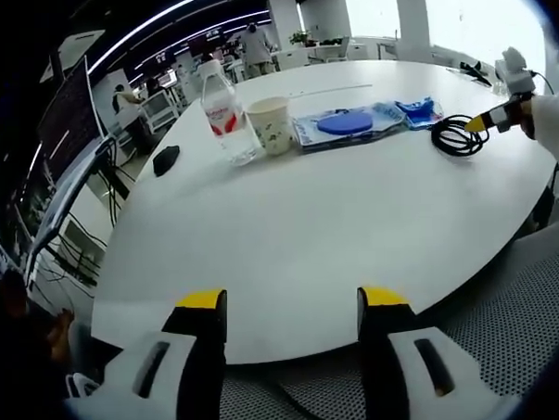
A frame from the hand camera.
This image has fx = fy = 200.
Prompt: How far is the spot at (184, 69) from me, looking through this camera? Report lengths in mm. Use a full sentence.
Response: The z-distance from the camera to the spot at (184, 69) is 2647 millimeters.

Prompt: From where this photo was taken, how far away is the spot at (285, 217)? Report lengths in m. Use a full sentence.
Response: From where the picture was taken, the spot at (285, 217) is about 0.223 meters away.

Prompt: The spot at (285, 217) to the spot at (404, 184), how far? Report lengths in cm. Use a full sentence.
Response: The straight-line distance between the spot at (285, 217) and the spot at (404, 184) is 15.5 centimeters.

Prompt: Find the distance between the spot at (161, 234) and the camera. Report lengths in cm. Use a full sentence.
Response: Looking through the camera, the spot at (161, 234) is about 25.9 centimeters away.

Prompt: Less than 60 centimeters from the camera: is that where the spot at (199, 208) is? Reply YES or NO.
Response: YES

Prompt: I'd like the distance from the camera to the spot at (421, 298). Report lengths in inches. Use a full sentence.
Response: Seen from the camera, the spot at (421, 298) lies at a depth of 4.9 inches.

